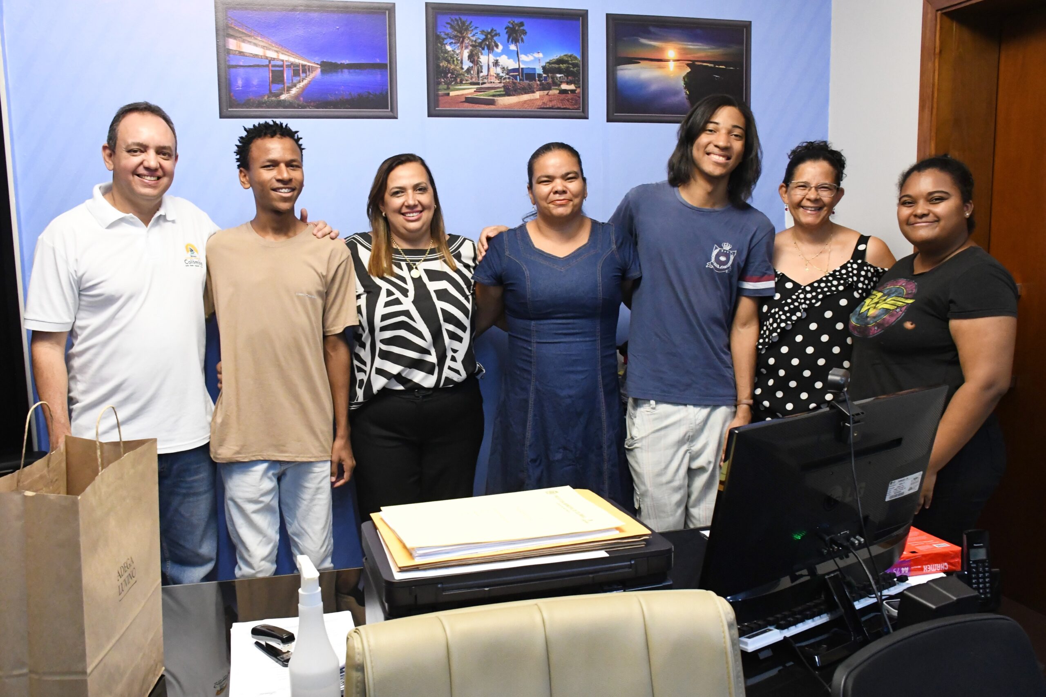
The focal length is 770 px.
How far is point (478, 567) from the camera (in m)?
1.066
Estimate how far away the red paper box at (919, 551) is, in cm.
145.6
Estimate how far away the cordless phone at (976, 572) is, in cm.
137.8
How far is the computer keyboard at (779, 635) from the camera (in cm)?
121.7
